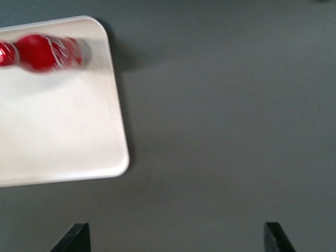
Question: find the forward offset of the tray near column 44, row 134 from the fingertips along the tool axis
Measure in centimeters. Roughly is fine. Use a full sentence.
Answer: For the fingertips to be even with the tray near column 44, row 134, the arm must advance 36 centimeters.

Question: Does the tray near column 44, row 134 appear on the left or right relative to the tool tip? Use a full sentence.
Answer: To bring the tool in line with the tray near column 44, row 134, nudge it left.

